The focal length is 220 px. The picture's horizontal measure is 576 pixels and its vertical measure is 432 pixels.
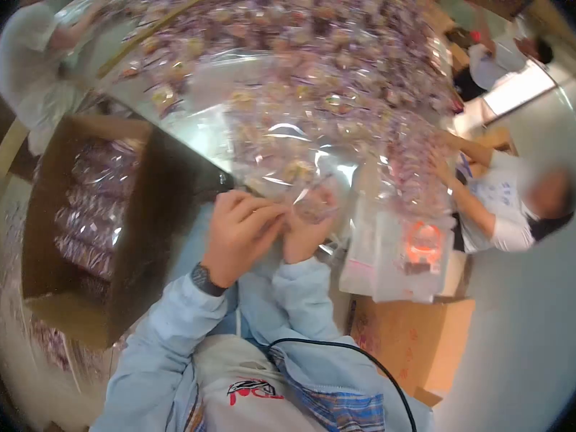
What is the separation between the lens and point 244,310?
0.476 metres

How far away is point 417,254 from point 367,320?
59.5cm

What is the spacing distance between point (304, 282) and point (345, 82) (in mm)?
557

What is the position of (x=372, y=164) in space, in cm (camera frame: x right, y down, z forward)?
(24.2, -14.5, 58.8)

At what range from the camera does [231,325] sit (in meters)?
0.460

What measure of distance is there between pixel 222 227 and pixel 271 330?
0.786ft

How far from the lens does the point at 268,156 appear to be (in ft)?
1.596

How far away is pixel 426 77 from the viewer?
80.7cm

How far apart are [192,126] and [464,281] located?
245.6cm

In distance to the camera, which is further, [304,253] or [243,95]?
[243,95]

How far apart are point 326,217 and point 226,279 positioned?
18.8 cm

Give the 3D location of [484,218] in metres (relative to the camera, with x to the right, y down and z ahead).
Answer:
(0.709, 0.012, 0.561)

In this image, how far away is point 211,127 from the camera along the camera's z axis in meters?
0.459

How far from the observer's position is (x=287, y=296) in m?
0.349

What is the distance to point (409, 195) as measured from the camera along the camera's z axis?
0.555 m

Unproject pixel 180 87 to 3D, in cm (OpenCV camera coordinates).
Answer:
(-25.1, -30.0, 41.1)

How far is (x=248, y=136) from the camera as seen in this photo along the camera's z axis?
0.467 metres

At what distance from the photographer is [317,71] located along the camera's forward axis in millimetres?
517

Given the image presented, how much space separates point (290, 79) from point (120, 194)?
1.930 feet
